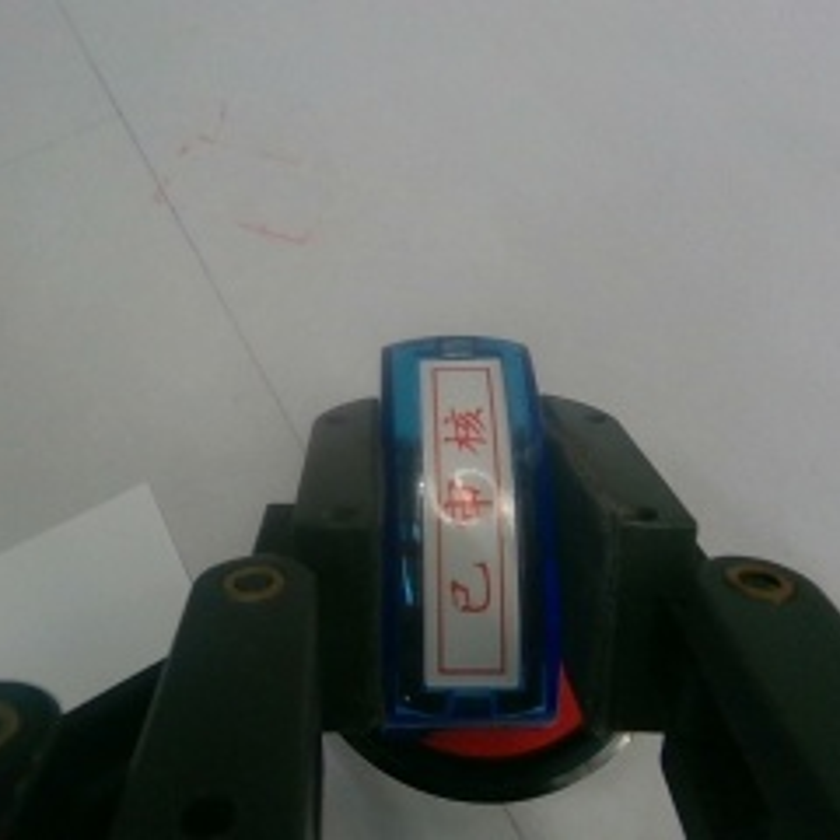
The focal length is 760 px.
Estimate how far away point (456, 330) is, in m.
0.175
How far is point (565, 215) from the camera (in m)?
0.186
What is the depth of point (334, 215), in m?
0.189
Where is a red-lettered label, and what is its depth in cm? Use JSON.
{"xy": [470, 561], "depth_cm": 8.6}
